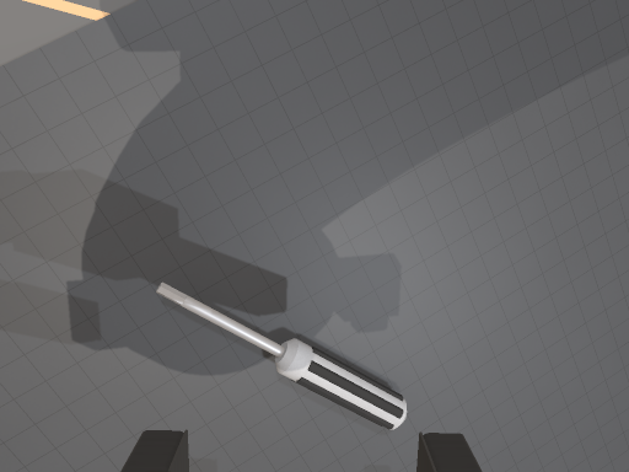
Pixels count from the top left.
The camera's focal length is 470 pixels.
<question>How far away does the point at x=207, y=70 sit from the point where this was shot in inches?</question>
<answer>6.4</answer>
<question>Figure out whether the point at x=348, y=171 or the point at x=573, y=346 is nearer the camera.</question>
<answer>point at x=348, y=171</answer>
<question>Camera-to-screwdriver @ x=312, y=368 range in inches?</question>
<answer>7.1</answer>
<question>What distance separates the point at x=165, y=32 from the camera in inches?</question>
<answer>6.2</answer>
<question>Which sits further from the lens, the point at x=461, y=302 or the point at x=84, y=358?</question>
<answer>point at x=461, y=302</answer>
<question>Range to the point at x=145, y=257 in inches?</question>
<answer>6.7</answer>
